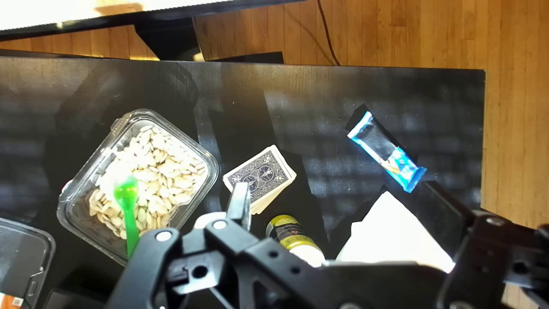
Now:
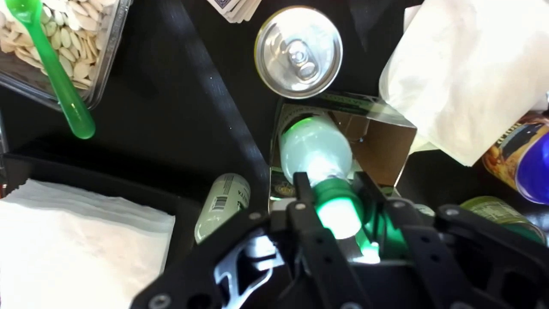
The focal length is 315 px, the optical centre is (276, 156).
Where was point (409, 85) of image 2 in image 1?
hidden
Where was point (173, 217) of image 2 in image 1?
out of view
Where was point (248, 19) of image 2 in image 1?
[258, 213]
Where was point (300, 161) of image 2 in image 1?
out of view
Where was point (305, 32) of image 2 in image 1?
[308, 256]
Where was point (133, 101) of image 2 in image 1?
hidden
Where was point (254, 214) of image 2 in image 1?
on the gripper
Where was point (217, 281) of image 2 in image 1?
on the gripper
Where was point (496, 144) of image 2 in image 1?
out of view
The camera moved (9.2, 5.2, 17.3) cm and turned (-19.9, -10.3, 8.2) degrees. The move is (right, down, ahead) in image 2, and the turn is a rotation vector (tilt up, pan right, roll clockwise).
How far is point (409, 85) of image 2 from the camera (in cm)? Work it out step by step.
Same point in image 1: hidden, so can't triangulate
Estimated depth ~ 34.2 cm
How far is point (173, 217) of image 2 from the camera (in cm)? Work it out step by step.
Same point in image 1: out of view, so can't triangulate
Estimated depth ~ 36.5 cm
